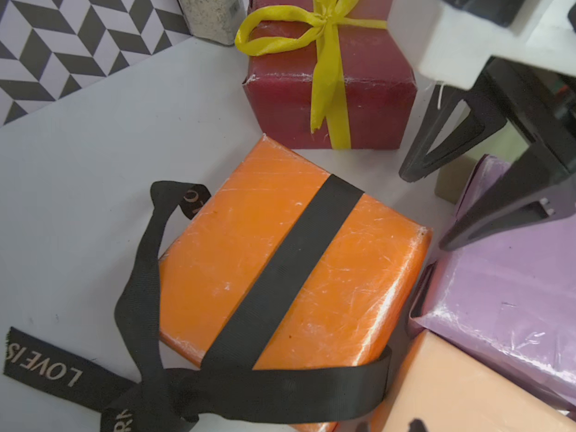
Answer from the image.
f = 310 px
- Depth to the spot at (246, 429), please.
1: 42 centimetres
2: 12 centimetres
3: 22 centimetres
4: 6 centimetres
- 3
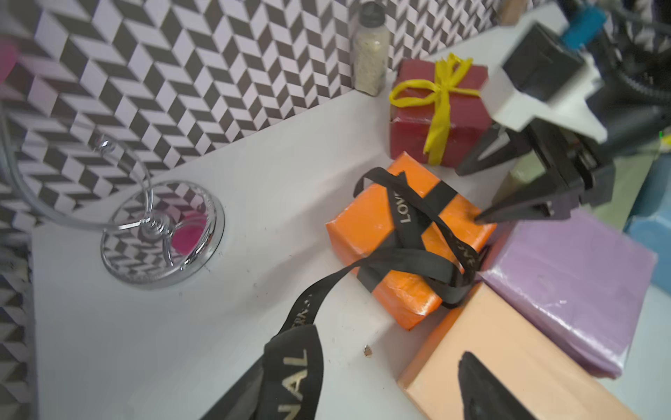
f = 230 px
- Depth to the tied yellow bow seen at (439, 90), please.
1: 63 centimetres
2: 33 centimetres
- 2
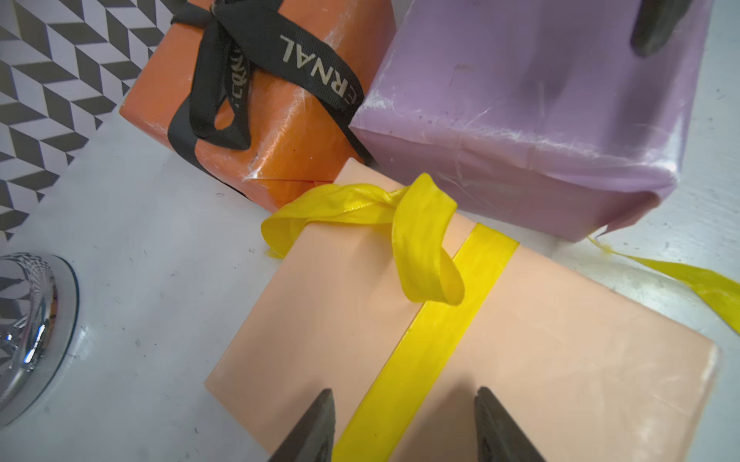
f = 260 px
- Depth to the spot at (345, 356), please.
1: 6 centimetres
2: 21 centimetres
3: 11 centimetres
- 3
